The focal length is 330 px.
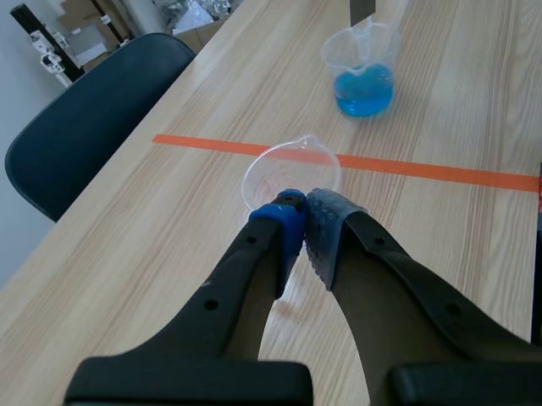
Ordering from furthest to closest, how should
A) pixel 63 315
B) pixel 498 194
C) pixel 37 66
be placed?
pixel 37 66 → pixel 63 315 → pixel 498 194

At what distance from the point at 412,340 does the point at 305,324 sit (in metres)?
0.250

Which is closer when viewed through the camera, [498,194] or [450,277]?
[450,277]

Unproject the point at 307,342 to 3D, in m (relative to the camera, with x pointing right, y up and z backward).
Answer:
(0.030, -0.120, -0.298)

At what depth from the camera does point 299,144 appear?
325mm

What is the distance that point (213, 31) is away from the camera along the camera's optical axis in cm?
210.8

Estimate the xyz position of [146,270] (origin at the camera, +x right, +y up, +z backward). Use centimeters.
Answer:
(-15.2, -7.4, -39.9)

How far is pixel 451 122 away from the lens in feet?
1.307

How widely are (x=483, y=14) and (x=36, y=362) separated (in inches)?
29.98

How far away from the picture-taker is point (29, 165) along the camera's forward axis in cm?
54.4

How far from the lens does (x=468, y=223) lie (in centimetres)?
31.8

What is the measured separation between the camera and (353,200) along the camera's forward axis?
0.373 m

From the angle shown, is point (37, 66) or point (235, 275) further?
point (37, 66)

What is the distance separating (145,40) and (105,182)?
1.065 feet

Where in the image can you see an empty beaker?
[292,173]

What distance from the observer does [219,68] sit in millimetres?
638

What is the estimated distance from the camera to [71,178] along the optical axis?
1.907ft

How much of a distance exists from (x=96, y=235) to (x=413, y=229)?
16.04 inches
